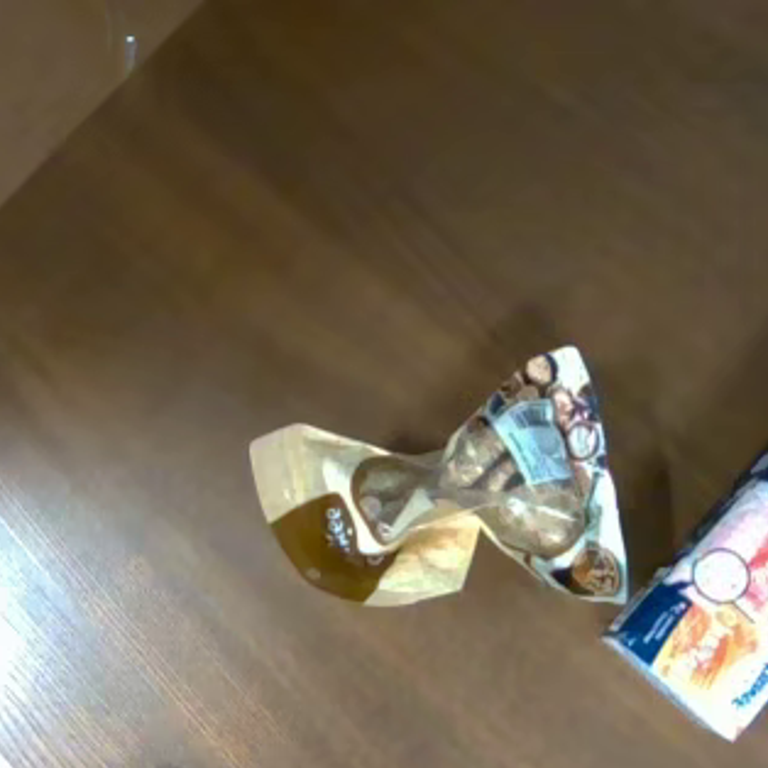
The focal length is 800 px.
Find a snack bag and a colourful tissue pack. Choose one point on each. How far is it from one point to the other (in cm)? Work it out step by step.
Snack bag: at (375, 514), depth ~ 43.7 cm
Colourful tissue pack: at (734, 610), depth ~ 39.3 cm
Difference across the image ~ 18.4 cm
Depth difference = 43.7 - 39.3 = 4.4 cm
Straight-line distance = sqrt(difference across the image**2 + depth difference**2) = sqrt(18.4**2 + 4.4**2) = 18.9 cm
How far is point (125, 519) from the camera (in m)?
0.507
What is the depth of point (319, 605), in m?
0.480
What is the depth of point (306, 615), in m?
0.479
